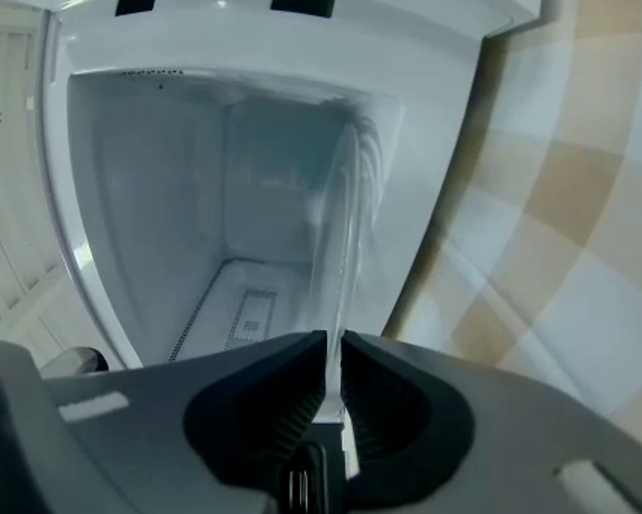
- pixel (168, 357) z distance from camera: 9.3 inches.
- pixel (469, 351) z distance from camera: 3.8 inches.
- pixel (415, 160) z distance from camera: 3.6 inches.
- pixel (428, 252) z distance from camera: 5.4 inches.
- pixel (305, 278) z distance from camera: 16.2 inches.
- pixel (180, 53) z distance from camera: 2.6 inches.
